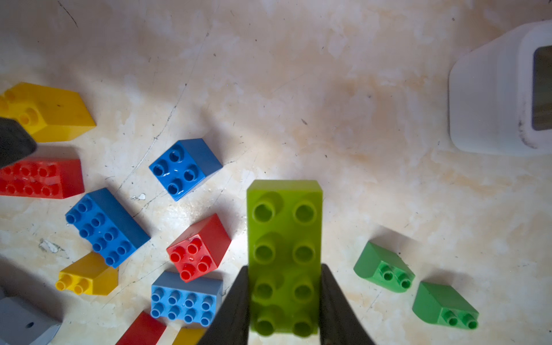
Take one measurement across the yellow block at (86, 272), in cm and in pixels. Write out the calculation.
Real span ~ 3.7 cm
Opposite edges: (86, 294), (87, 254)
Apparent span = sqrt((87 - 86)**2 + (294 - 254)**2) = 40 px
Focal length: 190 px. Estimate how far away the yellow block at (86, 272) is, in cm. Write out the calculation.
Depth = focal length * real span / apparent span = 190 * 3.7 / 40 = 17.6 cm
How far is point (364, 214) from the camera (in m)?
0.182
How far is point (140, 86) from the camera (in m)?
0.171
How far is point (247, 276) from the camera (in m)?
0.084
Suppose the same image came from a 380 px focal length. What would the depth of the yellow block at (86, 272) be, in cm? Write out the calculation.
Depth = focal length * real span / apparent span = 380 * 3.7 / 40 = 35.1 cm
